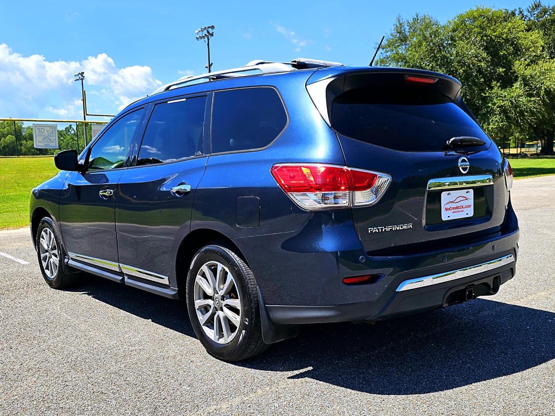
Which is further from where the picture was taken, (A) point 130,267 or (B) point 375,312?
(A) point 130,267

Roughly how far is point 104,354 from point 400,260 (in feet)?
7.12

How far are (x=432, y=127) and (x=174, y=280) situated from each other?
6.95 feet

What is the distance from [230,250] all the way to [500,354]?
1947 mm

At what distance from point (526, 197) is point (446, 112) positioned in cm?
1213

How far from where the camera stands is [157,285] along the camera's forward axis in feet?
13.7

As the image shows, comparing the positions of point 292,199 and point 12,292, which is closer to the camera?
point 292,199

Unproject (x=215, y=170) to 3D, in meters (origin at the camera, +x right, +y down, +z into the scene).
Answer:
(-0.42, -0.25, 3.63)

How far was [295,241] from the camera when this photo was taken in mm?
3105

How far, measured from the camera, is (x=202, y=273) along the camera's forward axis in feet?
12.3

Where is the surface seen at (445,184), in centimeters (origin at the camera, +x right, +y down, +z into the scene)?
(105, -15, 337)

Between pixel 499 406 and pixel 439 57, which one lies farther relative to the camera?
pixel 439 57

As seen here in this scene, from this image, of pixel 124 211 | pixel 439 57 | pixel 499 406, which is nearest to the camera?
pixel 499 406

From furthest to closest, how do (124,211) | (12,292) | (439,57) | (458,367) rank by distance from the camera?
(439,57), (12,292), (124,211), (458,367)

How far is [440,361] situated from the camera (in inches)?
139

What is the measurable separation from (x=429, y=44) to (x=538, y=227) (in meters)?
20.4

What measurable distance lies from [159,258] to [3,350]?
130 centimetres

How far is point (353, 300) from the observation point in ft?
10.1

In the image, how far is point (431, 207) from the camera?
3.32 meters

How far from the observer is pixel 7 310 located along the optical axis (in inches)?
193

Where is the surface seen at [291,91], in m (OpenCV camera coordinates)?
(0.09, -0.74, 3.40)

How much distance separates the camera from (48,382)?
3.35 meters

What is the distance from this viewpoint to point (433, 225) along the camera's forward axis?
3.33 metres
